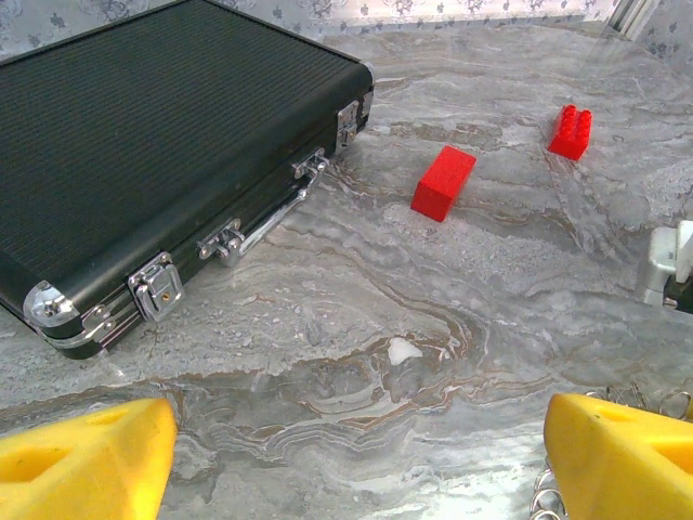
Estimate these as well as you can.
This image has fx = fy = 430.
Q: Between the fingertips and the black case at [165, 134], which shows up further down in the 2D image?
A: The fingertips.
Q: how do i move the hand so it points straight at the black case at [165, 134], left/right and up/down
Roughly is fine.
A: 120 mm to the left, 29 mm up.
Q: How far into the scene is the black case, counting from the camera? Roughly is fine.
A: 264 mm.
